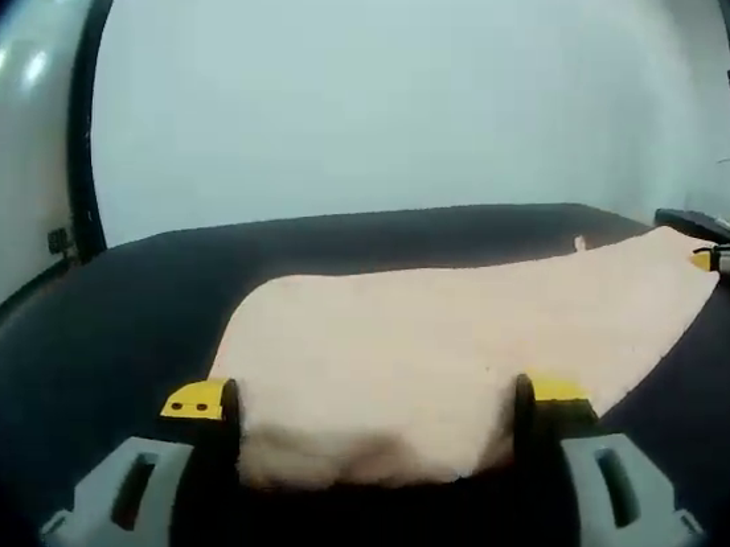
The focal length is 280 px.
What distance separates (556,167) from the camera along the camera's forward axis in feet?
1.764

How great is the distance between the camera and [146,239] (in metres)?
0.416

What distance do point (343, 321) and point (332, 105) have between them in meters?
0.410

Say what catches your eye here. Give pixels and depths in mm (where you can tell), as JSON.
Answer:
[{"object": "black table", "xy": [115, 325]}, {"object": "pale peach towel", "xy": [472, 325], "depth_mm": 151}, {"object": "black vertical strip", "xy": [82, 142]}]

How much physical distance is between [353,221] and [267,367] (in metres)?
0.334

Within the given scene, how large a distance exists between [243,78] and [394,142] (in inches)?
11.78

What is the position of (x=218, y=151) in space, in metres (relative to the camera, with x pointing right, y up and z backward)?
(-0.258, 0.210, -0.410)

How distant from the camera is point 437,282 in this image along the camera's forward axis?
0.202 meters

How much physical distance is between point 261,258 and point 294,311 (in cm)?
14.4

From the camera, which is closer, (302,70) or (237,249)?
(237,249)

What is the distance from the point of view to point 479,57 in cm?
40.9

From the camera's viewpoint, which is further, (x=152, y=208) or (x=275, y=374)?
(x=152, y=208)

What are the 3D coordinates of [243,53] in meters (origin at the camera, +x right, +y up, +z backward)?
(-0.216, 0.377, -0.341)

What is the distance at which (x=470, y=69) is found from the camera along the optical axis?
1.377 feet

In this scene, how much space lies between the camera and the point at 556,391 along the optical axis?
80mm

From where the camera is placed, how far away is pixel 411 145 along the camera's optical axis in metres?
0.473

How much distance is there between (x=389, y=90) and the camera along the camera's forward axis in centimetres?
42.2
